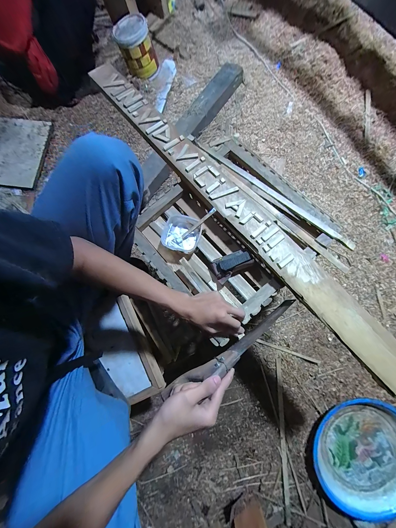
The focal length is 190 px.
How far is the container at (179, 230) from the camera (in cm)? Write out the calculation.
Edge pixels: (163, 227), (199, 239)
Actual span ≈ 10.0 cm
Span in pixels = sqrt((199 - 163)^2 + (239 - 227)^2) = 38 px
Distance = focal length * actual span / span in pixels = 190 * 10.0 / 38 = 50.0 cm
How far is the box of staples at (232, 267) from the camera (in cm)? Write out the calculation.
Edge pixels: (214, 275), (249, 253)
Actual span ≈ 10.2 cm
Span in pixels = sqrt((249 - 214)^2 + (275 - 253)^2) = 41 px
Distance = focal length * actual span / span in pixels = 190 * 10.2 / 41 = 47.3 cm
